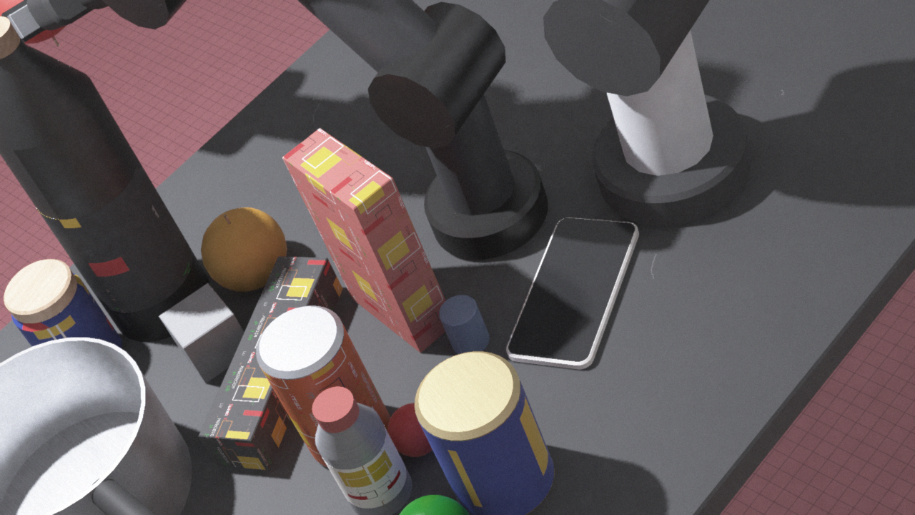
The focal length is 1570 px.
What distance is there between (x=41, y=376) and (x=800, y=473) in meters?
1.253

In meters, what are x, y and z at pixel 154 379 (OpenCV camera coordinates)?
(-0.251, 0.101, 1.301)

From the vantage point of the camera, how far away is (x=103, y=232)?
1235 millimetres

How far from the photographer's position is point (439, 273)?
1.292 m

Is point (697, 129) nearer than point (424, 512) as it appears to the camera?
No

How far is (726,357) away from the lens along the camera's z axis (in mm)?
1157

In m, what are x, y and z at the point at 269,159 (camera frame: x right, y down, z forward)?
(-0.173, -0.090, 1.447)

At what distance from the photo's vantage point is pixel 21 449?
1.267 m

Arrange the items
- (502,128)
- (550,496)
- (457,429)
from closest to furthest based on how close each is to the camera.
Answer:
(457,429) → (550,496) → (502,128)

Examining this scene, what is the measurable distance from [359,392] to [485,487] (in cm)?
12.4

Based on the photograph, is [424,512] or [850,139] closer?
[424,512]

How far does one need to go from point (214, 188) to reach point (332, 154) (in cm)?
30.5

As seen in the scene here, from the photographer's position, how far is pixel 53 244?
2.943m

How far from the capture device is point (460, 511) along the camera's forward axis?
1.076 m

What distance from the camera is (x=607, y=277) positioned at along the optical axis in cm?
122.8

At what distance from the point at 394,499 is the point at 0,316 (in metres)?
1.886

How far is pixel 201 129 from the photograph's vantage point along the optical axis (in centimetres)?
305.2
